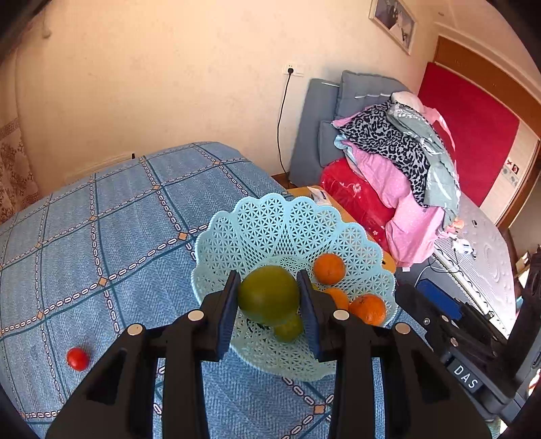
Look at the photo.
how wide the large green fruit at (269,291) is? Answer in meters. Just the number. 0.034
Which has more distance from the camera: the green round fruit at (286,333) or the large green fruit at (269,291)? green round fruit
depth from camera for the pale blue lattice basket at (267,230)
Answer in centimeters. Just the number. 26.5
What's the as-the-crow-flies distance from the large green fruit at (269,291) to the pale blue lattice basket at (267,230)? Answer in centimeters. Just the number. 16.6
